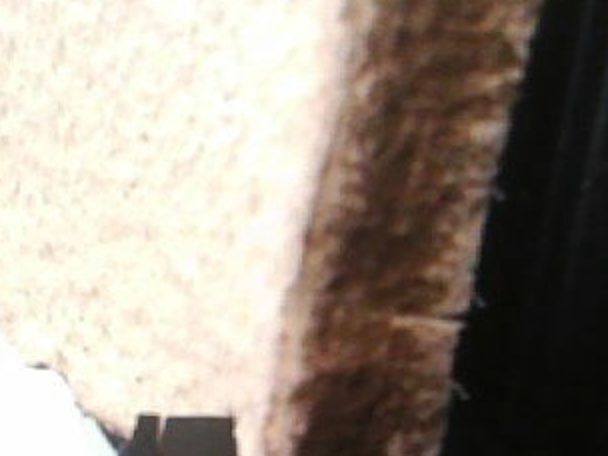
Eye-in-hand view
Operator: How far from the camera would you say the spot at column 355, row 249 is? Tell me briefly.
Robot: From the lens, the spot at column 355, row 249 is about 0.077 m away.
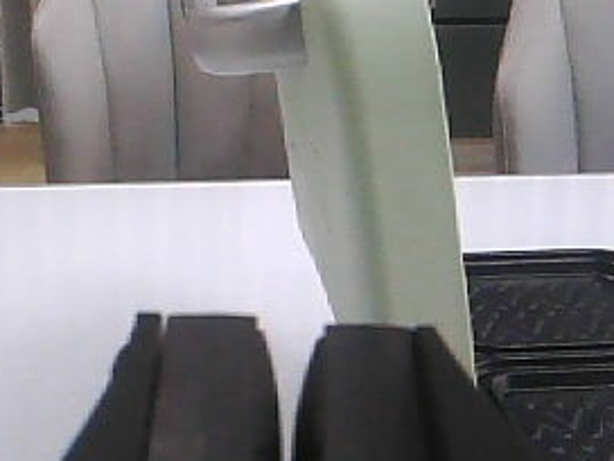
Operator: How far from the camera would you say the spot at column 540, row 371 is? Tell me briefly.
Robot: From the lens, the spot at column 540, row 371 is about 0.480 m away.
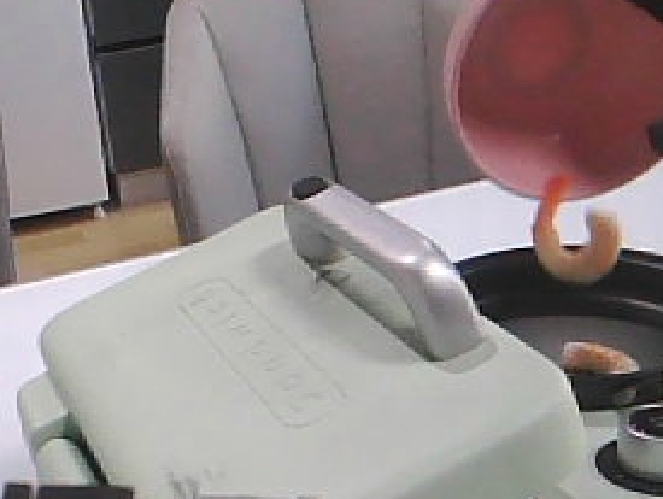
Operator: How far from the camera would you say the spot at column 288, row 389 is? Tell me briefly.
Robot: From the lens, the spot at column 288, row 389 is about 0.471 m away.
